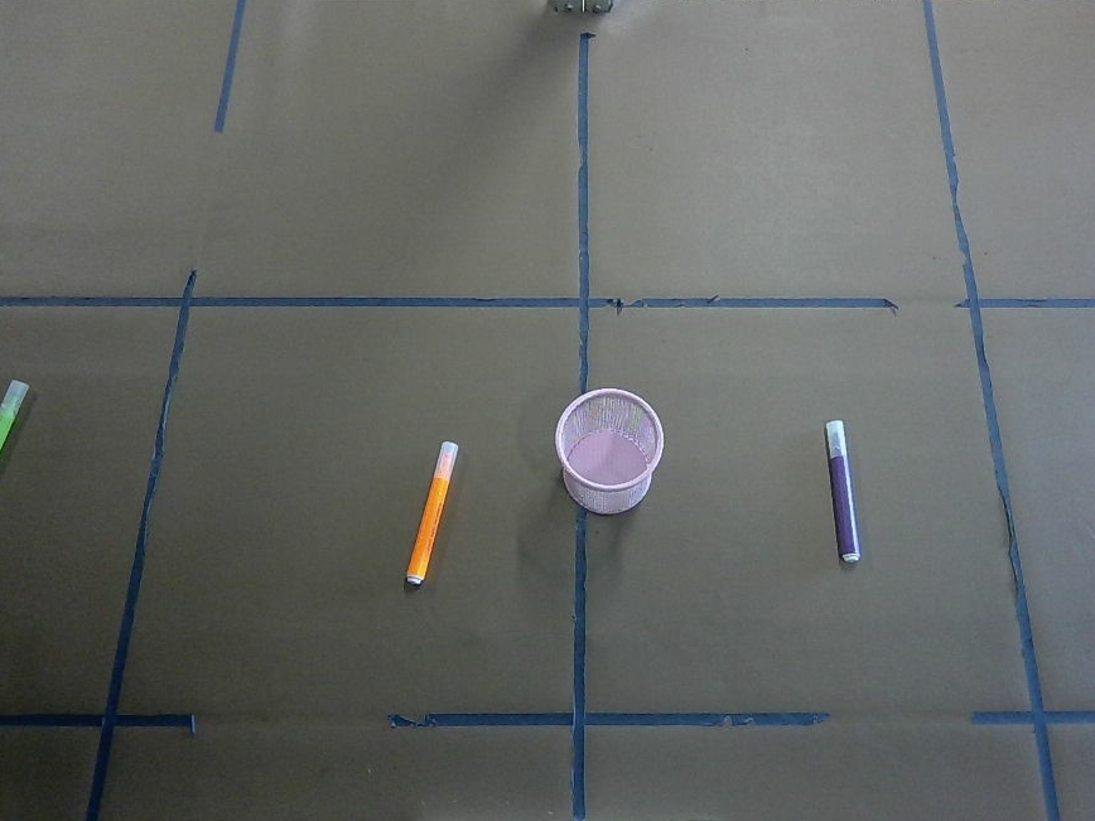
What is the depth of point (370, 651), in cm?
77.9
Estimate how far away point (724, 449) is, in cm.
84.7
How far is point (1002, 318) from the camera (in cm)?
89.7
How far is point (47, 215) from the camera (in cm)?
93.0
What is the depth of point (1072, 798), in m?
0.739
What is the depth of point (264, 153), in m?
0.957
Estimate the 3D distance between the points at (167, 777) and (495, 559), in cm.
32.2
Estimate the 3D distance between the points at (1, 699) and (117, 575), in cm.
13.2
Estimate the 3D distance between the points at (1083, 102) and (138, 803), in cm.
117.0
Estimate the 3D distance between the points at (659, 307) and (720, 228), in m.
0.112
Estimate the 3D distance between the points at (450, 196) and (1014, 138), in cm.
62.3
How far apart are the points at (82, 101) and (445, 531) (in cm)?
64.9
